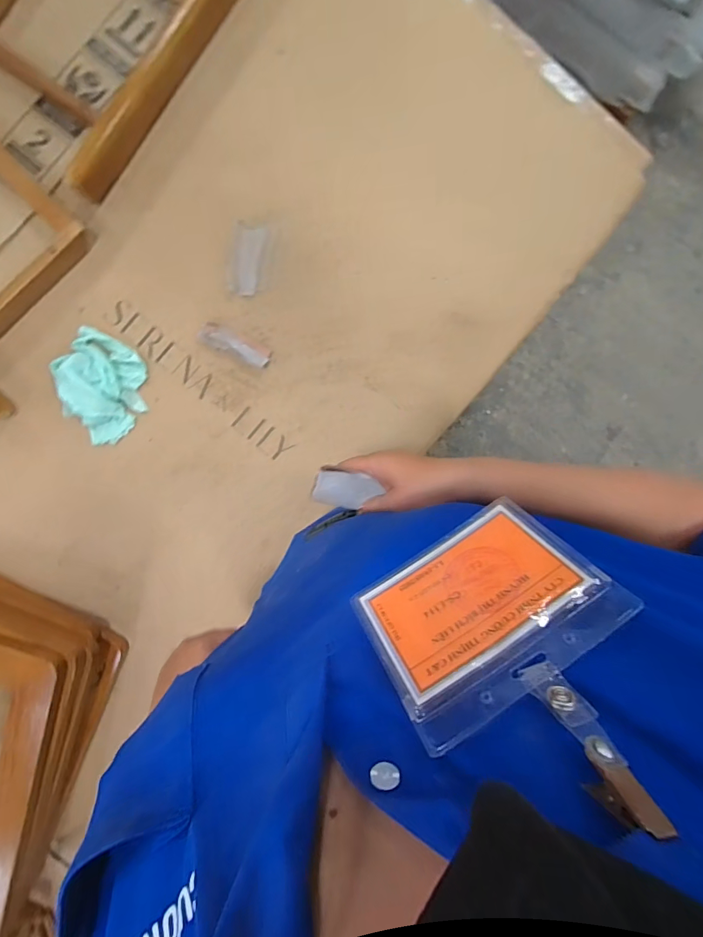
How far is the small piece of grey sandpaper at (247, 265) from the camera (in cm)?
71.6
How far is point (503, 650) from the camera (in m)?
0.172
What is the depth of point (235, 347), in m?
0.707
